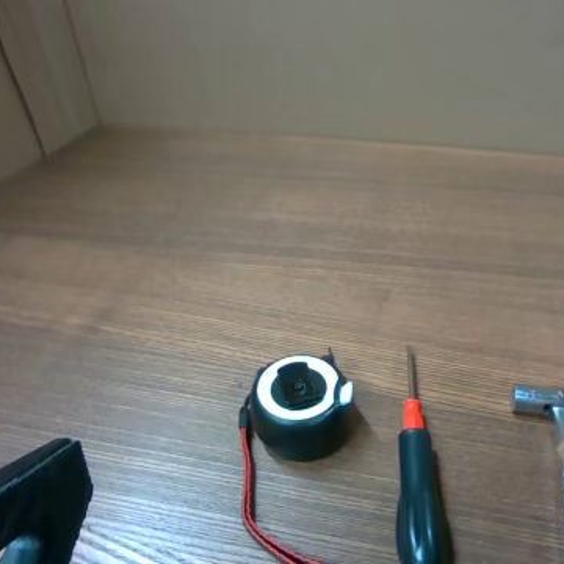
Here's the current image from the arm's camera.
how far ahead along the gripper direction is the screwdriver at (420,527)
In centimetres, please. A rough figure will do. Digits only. 8
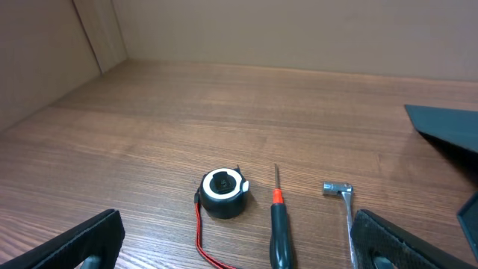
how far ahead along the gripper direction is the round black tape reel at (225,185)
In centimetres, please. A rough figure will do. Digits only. 15
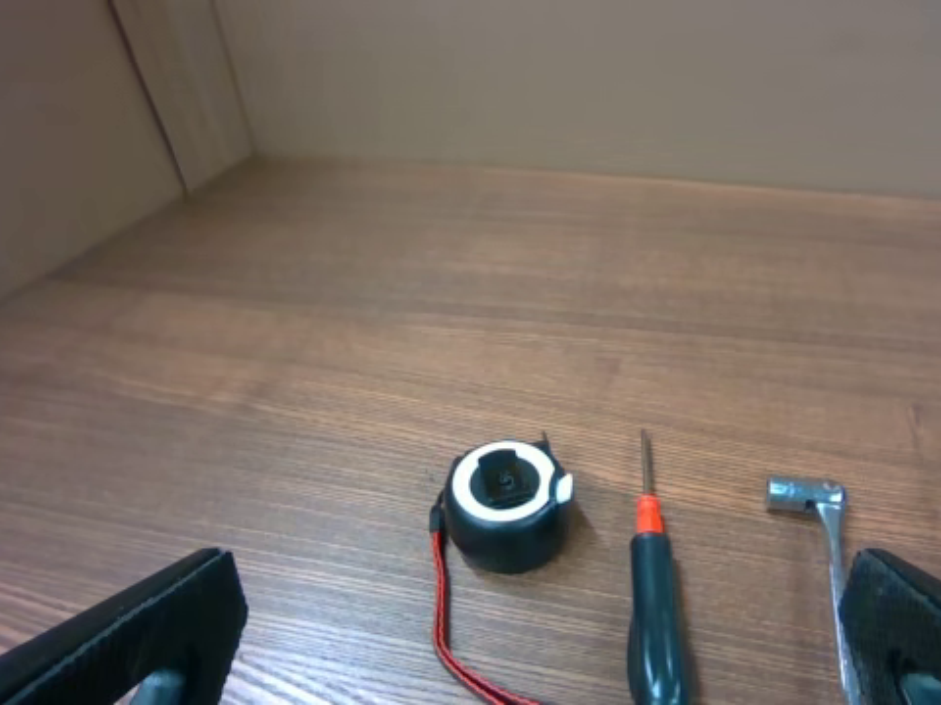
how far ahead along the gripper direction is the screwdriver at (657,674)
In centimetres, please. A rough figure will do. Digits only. 8
